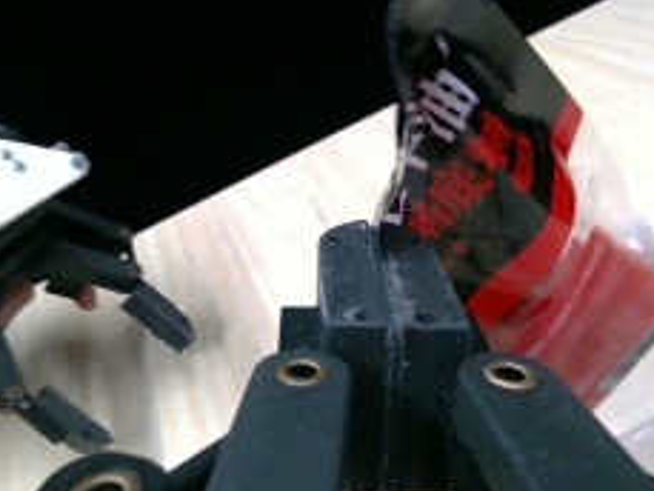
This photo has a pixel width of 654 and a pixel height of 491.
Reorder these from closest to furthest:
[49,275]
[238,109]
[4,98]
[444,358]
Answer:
[444,358] → [49,275] → [4,98] → [238,109]

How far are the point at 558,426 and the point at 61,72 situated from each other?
3.255ft

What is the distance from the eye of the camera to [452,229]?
0.11 meters

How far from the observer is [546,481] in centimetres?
5.5

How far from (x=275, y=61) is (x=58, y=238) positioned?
75.8cm

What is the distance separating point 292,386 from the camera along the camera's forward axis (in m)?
0.07

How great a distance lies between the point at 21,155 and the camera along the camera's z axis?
250mm

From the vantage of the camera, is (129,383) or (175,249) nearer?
(129,383)

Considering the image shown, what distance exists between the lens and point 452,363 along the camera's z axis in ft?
0.26

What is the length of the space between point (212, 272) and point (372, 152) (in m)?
0.14

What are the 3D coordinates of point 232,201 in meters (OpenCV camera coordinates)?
(-0.068, -0.032, 0.446)

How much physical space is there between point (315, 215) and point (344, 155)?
6.4 centimetres

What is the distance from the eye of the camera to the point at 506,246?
11.7 cm

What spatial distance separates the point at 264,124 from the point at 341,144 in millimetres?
619

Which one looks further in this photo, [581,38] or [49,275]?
[581,38]

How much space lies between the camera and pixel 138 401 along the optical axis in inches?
13.01

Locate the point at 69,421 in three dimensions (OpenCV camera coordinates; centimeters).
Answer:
(-11.2, 7.6, 26.9)

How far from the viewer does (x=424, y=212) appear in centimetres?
11.3

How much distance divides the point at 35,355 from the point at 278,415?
0.37 meters

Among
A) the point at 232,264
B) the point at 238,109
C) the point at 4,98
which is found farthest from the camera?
the point at 238,109

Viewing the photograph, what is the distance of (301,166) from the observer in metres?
0.45

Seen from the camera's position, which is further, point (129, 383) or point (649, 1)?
point (649, 1)

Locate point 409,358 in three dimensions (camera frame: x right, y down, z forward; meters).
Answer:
(0.010, 0.014, 0.077)
